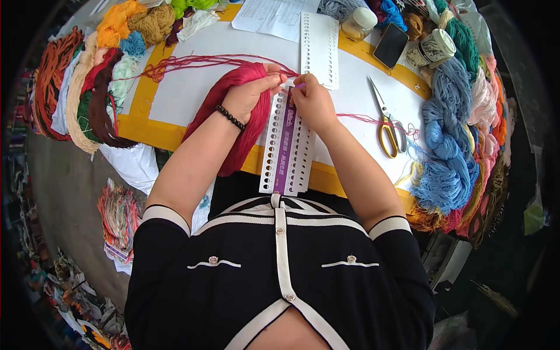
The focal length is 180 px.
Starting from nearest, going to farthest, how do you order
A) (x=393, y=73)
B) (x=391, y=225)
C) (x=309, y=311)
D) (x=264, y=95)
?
(x=309, y=311) < (x=391, y=225) < (x=264, y=95) < (x=393, y=73)

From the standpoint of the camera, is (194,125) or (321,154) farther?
(321,154)

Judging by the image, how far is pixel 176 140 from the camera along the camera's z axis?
38.0cm

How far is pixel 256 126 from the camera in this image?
1.092ft

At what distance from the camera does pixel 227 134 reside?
0.30 meters

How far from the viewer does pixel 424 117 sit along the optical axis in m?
0.41

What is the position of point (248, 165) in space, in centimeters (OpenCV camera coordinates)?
(-6.4, -2.4, 40.2)

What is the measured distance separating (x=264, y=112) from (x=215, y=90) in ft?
0.35

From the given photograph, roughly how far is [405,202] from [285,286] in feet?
1.48

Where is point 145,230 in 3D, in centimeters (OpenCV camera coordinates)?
(-19.9, 8.3, 21.2)

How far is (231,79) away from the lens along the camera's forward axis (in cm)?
27.2

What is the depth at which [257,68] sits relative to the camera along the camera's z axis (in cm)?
29.1

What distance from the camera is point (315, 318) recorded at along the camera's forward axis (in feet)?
0.49

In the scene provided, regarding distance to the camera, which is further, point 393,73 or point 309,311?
point 393,73

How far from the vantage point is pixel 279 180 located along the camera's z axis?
39.6 centimetres

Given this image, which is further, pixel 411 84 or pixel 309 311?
pixel 411 84

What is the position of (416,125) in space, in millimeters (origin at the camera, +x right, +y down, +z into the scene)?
(419, -155, 410)

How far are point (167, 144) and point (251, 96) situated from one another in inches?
9.93

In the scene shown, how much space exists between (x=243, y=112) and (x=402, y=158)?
0.43 metres

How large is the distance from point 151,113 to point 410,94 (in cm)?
74.4

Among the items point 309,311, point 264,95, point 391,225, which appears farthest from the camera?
point 264,95

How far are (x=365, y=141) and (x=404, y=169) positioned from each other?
6.22 inches

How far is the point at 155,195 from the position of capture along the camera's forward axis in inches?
10.08
